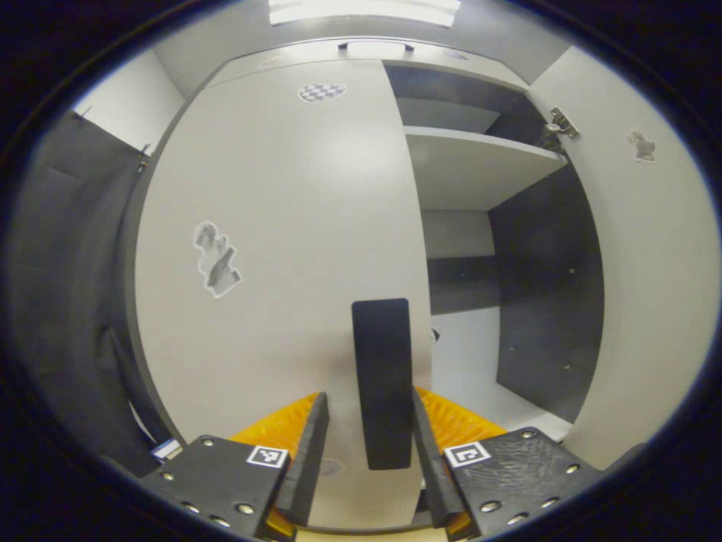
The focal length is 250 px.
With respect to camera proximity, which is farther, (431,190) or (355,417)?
(431,190)

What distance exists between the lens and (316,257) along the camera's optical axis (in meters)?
0.183

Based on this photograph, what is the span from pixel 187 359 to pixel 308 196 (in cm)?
20.6

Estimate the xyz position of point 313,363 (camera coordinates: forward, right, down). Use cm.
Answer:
(17.3, -3.8, 8.2)

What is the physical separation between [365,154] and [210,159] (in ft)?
0.540

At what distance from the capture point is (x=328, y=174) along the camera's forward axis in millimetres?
192

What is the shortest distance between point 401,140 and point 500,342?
487 millimetres

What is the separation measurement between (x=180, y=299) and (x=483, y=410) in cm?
53.3

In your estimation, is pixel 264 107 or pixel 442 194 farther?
pixel 442 194

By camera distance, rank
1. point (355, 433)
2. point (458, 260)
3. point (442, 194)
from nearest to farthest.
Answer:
point (355, 433), point (442, 194), point (458, 260)

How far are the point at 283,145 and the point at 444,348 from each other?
50.7 cm

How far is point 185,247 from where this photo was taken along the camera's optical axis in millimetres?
182

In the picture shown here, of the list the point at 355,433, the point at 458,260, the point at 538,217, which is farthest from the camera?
the point at 458,260

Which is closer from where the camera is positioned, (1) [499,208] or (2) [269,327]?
(2) [269,327]

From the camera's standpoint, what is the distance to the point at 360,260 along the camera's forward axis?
183mm

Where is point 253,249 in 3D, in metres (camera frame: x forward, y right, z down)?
(0.183, -0.088, -0.020)

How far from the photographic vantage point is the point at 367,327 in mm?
134

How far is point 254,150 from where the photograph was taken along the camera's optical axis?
0.195 m

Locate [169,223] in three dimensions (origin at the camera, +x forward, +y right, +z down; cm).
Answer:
(18.5, -19.6, -5.5)

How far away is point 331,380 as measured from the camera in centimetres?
17.2

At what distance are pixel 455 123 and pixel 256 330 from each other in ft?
1.731

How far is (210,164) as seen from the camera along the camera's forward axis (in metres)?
0.193

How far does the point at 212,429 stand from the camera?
16.2 centimetres
